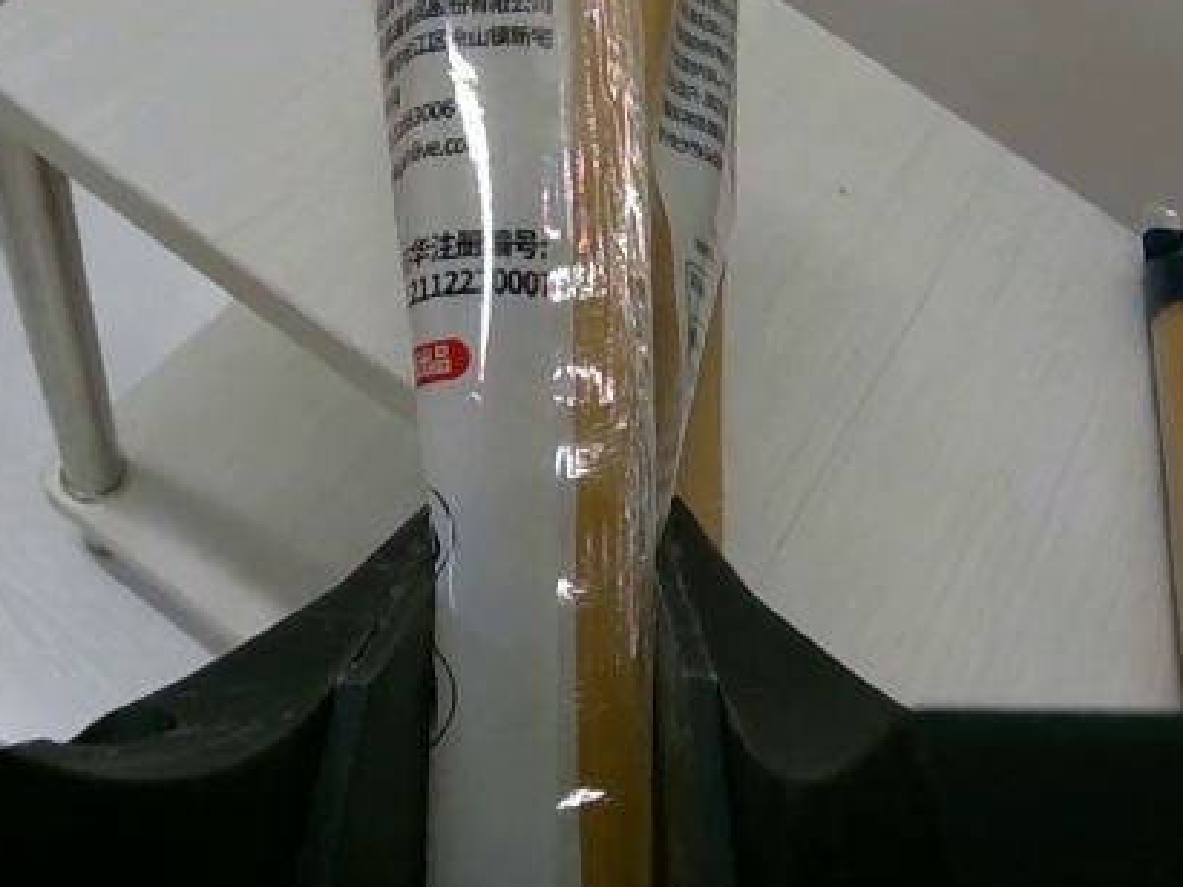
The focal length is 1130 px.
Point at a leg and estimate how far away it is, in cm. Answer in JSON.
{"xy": [33, 197], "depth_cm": 34.1}
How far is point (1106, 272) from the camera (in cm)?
34.5
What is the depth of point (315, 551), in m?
0.526
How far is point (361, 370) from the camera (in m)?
0.266
